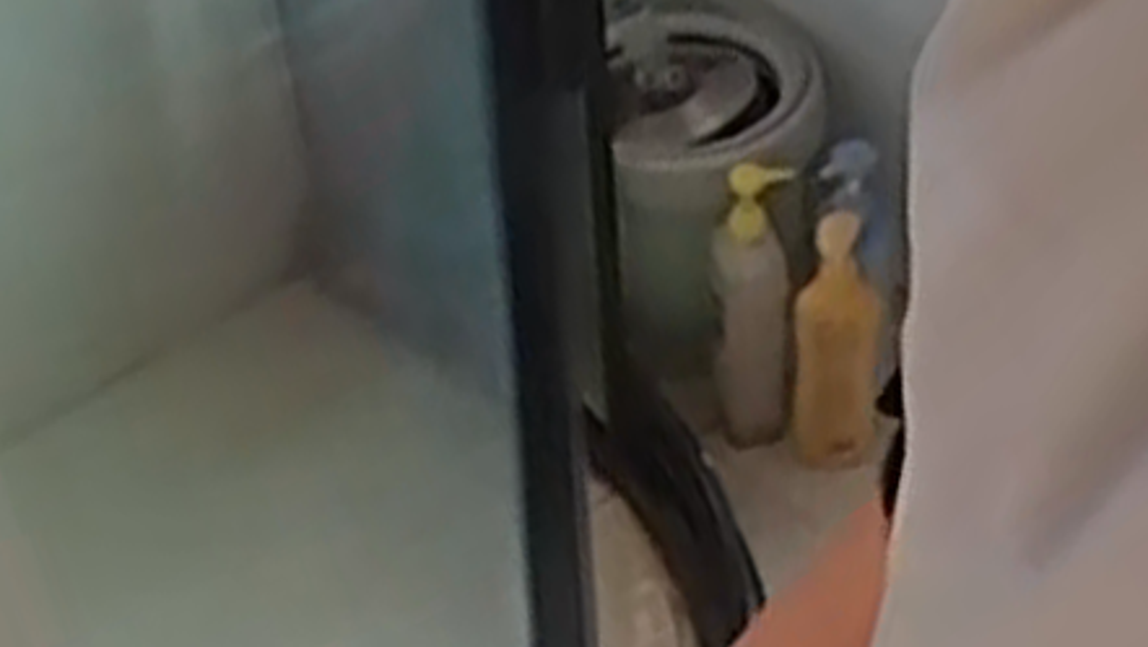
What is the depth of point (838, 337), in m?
1.659
